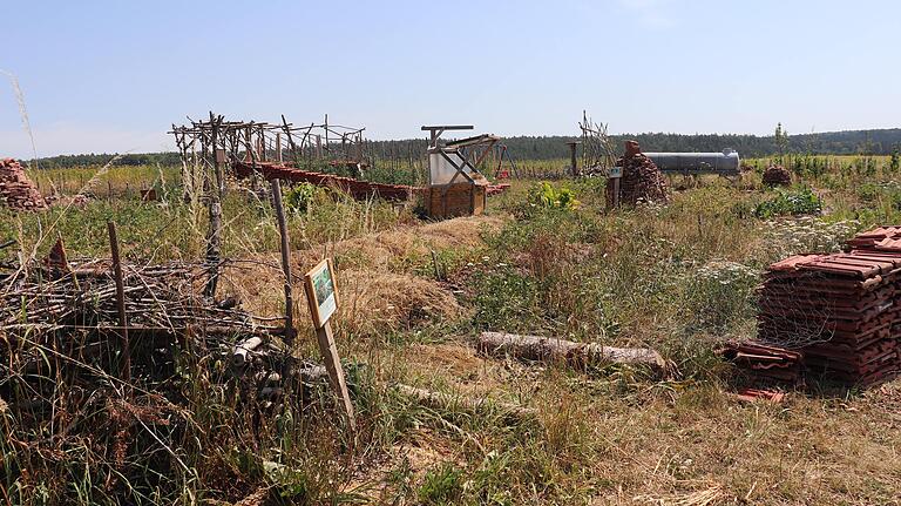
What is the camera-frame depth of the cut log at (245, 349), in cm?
348.6
